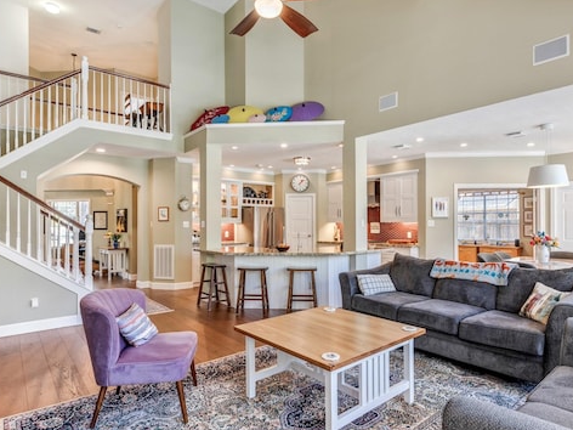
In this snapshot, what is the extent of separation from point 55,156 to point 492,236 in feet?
28.9

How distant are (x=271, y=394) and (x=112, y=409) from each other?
3.81 feet

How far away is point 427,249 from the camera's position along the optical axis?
284 inches

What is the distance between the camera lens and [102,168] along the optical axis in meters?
7.08

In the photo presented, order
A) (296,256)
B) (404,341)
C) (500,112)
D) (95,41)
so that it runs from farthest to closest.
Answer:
(95,41)
(296,256)
(500,112)
(404,341)

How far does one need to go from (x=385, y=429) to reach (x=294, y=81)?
220 inches

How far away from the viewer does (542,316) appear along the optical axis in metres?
3.14

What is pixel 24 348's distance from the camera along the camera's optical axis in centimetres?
398

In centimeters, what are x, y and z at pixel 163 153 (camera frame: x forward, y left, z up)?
(685, 230, 115)

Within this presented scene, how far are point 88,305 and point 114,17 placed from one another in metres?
6.90

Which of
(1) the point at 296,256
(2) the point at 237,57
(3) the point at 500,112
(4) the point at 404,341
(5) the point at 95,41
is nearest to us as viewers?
(4) the point at 404,341

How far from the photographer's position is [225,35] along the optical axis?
725cm

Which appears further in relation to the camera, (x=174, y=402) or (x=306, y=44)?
(x=306, y=44)

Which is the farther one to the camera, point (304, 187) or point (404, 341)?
point (304, 187)

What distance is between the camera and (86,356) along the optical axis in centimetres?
372

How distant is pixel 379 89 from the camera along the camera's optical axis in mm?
5154

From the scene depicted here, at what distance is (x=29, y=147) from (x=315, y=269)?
177 inches

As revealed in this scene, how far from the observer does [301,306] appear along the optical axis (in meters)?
5.72

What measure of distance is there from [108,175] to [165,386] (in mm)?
5347

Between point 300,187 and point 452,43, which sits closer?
point 452,43

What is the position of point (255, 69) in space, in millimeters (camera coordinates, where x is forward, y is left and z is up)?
(6559, 551, 2604)

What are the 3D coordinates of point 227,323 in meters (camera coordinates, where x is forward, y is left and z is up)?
(4.86, 0.78, -1.45)

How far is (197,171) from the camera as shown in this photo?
812cm
